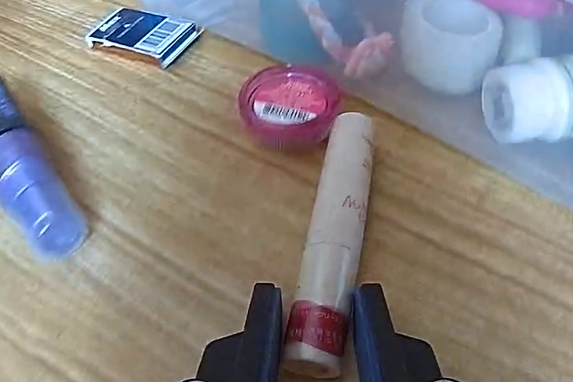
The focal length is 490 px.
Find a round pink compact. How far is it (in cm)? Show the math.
Location: (291, 105)
Opposite edges: (237, 100), (339, 112)
Apparent span = √((339 − 237)² + (112 − 100)²) = 103 px
True span ≈ 3.6 cm
Distance from the camera = focal length × true span / apparent span = 490 × 3.6 / 103 = 17.1 cm
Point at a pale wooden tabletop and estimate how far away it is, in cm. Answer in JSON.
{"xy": [519, 367], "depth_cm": 11.7}
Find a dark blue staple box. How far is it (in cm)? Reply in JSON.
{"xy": [144, 35], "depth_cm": 20.0}
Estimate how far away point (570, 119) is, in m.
0.124
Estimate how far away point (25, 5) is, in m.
0.243
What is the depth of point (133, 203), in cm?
15.3
